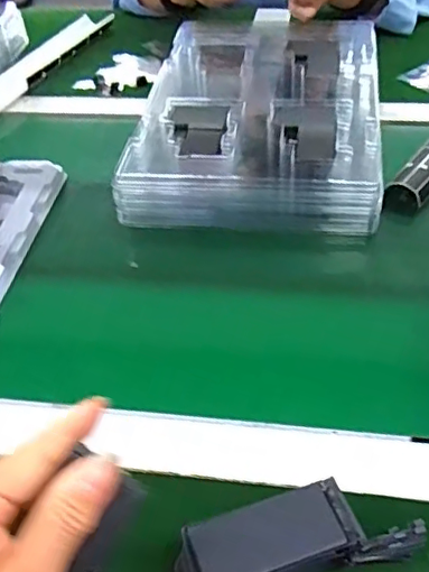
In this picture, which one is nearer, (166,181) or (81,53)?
(166,181)

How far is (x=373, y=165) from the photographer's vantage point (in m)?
0.561

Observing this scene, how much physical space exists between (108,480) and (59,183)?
441mm

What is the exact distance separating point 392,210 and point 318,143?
0.092m

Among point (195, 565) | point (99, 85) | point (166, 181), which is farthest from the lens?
point (99, 85)

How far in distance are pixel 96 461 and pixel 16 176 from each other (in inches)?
18.17

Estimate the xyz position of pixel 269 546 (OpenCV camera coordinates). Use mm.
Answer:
(27, 129, 305)

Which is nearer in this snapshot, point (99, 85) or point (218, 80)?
point (218, 80)

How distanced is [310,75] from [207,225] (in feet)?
0.724

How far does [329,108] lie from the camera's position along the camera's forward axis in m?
0.628

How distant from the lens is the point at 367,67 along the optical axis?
0.682m

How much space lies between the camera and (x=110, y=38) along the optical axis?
908mm

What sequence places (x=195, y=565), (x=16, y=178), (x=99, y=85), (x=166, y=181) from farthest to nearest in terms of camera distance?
1. (x=99, y=85)
2. (x=16, y=178)
3. (x=166, y=181)
4. (x=195, y=565)

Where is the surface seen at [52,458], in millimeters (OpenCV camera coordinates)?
(-66, 70, 256)

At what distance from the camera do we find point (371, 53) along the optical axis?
0.709 meters

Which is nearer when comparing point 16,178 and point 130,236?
point 130,236

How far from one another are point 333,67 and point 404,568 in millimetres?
527

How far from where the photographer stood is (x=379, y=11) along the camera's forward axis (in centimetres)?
85.1

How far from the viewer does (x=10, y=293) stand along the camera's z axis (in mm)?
538

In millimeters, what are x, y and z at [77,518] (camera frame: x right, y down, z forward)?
(-53, 90, 241)

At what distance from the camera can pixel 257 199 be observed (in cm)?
58.0

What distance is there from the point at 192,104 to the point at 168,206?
13.6 centimetres

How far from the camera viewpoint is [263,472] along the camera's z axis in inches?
15.00
